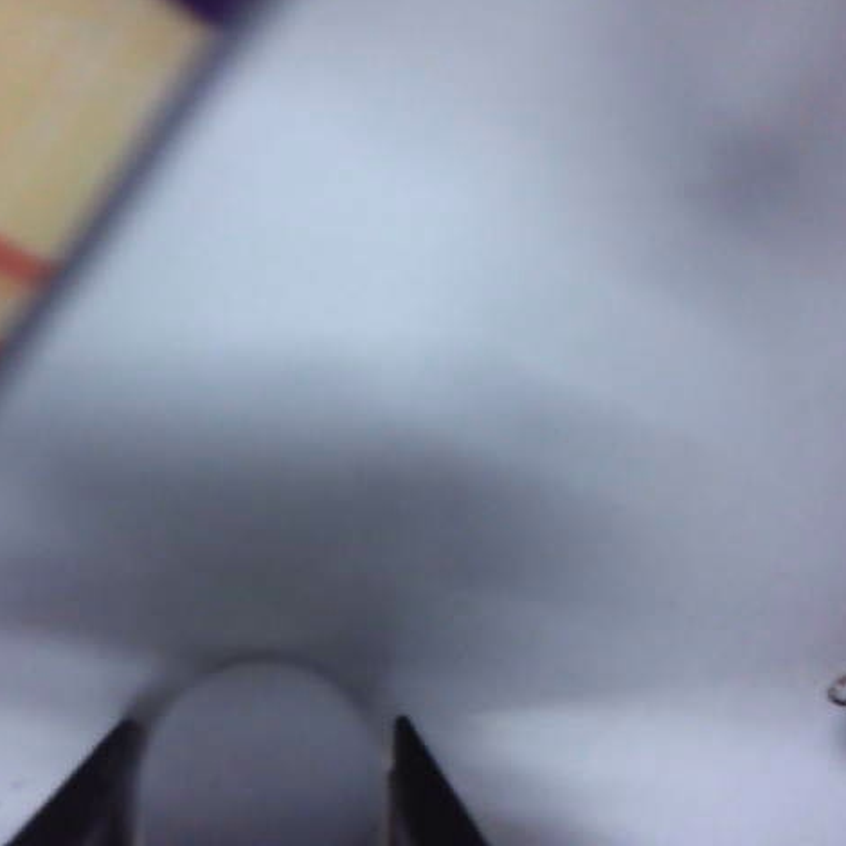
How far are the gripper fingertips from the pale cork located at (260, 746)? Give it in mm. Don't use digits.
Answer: Eight millimetres.
